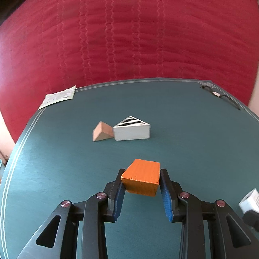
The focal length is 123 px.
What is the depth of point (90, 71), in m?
0.40
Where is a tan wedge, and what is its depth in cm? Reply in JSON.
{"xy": [102, 134], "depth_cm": 20.0}
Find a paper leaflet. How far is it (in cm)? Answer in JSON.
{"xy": [59, 97], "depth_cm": 34.6}
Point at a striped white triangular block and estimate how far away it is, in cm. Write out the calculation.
Position in the image: (132, 131)
Edges: (113, 129), (150, 126)
Size in pixels = √((150 − 113)² + (129 − 126)²) = 37 px
Real size ≈ 6.0 cm
Depth = focal length × real size / size in pixels = 123 × 6.0 / 37 = 19.9 cm
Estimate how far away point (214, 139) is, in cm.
21.5
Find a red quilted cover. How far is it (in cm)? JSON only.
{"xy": [124, 44], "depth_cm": 36.0}
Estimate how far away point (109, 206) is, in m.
0.07
